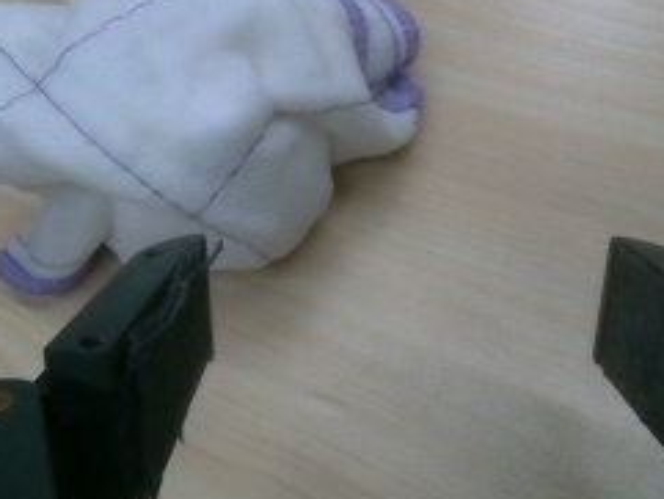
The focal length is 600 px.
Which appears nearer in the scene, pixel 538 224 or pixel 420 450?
pixel 420 450

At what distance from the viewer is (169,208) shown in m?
0.134

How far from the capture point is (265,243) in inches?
5.72

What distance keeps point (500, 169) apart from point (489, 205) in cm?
1.2

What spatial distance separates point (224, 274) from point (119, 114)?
2.03 inches

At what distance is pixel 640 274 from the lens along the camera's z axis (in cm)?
8.6

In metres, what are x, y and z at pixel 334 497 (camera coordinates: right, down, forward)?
(0.001, 0.053, 0.129)

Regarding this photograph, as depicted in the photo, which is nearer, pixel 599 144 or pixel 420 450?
pixel 420 450

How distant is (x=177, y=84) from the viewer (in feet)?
0.422

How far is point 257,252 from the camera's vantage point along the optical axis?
0.147 m

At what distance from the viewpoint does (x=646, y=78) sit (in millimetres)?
168

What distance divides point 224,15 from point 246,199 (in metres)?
0.041

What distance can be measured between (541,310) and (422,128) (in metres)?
0.064

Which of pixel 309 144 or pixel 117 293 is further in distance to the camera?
pixel 309 144

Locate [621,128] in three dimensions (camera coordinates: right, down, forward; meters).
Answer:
(0.080, -0.033, 0.161)

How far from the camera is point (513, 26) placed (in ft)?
0.616

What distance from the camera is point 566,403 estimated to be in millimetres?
129

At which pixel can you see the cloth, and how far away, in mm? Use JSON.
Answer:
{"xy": [166, 95], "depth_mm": 128}
